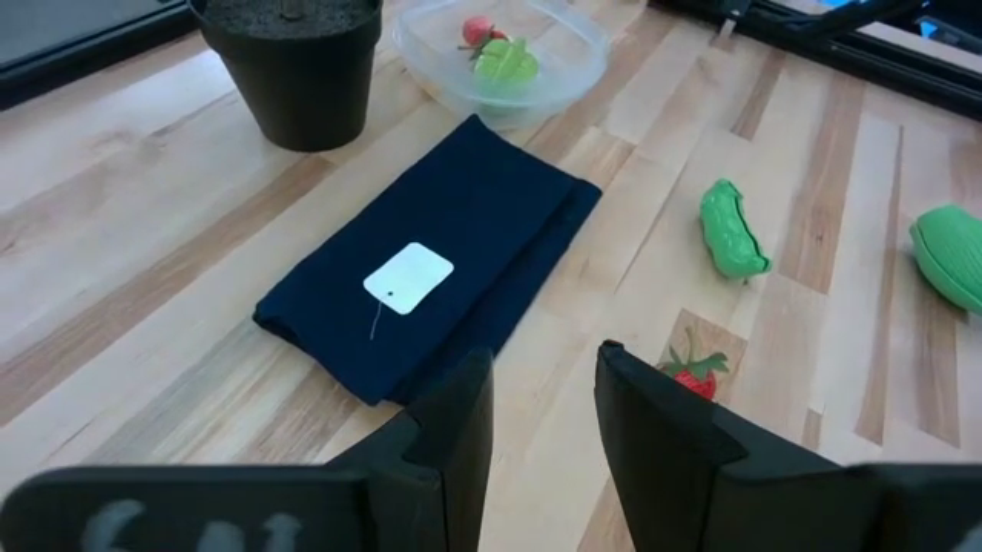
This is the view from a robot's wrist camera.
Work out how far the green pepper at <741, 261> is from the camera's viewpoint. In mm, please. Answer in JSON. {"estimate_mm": 328}
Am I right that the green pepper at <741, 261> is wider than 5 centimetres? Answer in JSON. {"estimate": false}
